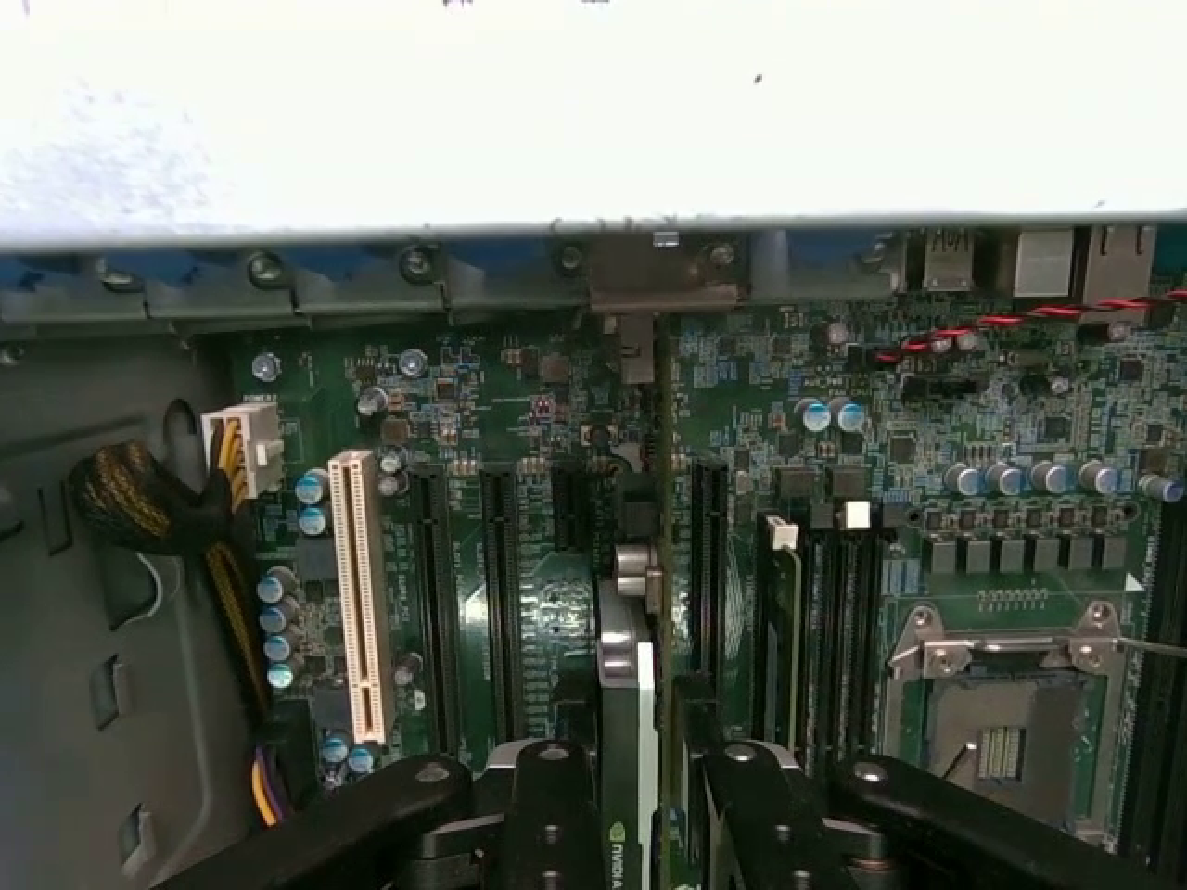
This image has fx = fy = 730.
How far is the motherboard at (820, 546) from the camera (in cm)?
22.0
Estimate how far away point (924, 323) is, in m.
0.21
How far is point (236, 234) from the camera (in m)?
0.06
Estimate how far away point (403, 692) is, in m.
0.22
